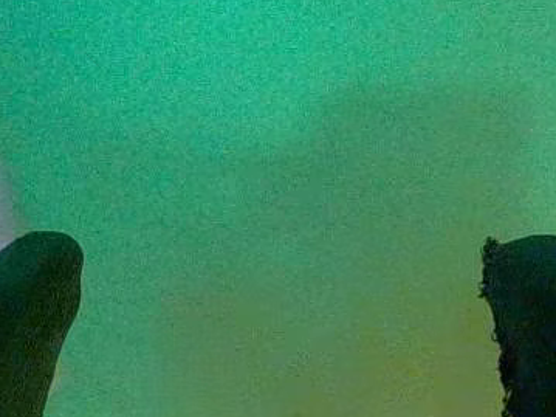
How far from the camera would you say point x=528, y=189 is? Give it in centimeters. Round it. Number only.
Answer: 15
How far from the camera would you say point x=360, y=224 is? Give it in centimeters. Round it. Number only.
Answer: 16
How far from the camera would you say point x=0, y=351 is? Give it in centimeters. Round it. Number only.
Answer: 7
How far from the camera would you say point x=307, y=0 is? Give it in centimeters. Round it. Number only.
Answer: 14
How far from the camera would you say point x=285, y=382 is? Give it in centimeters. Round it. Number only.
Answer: 18
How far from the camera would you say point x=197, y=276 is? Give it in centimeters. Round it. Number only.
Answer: 17
